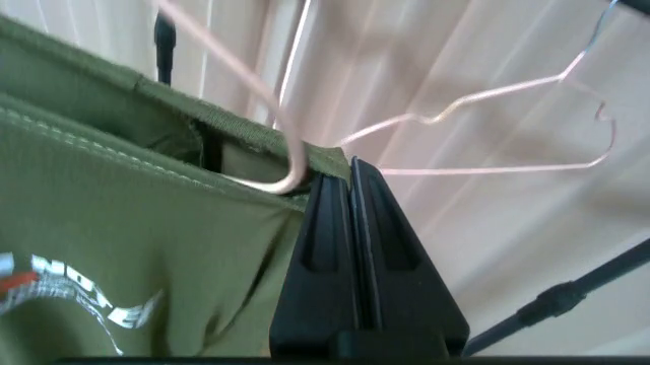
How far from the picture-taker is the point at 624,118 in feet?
1.61

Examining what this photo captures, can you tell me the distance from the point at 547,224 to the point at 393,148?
34.3cm

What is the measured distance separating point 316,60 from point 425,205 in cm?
38.7

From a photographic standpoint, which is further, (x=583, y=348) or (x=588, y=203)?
(x=583, y=348)

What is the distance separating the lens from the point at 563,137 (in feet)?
1.77

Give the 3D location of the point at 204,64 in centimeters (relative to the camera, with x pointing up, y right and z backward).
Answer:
(27.2, -27.0, -73.8)

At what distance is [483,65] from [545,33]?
0.287ft

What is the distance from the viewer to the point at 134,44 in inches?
29.71

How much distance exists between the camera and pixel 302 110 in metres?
0.70

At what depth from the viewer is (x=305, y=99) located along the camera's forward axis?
68.1 centimetres

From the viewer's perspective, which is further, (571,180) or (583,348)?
(583,348)

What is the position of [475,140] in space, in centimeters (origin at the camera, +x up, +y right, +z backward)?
(8.1, 27.7, -59.9)

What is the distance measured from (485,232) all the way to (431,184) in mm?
170

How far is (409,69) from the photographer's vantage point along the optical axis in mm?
564

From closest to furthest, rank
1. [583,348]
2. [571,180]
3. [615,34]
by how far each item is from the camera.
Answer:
[615,34] < [571,180] < [583,348]

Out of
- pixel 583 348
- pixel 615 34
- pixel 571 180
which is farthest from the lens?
pixel 583 348

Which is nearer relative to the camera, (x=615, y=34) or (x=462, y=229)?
(x=615, y=34)

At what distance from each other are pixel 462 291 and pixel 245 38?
2.647 feet

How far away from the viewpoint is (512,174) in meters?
0.61

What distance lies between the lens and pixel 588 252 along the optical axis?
2.160 ft

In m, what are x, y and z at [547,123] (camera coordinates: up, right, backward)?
(0.101, 0.368, -0.536)

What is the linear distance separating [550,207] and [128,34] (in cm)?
97.2

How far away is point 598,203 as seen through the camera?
587 millimetres
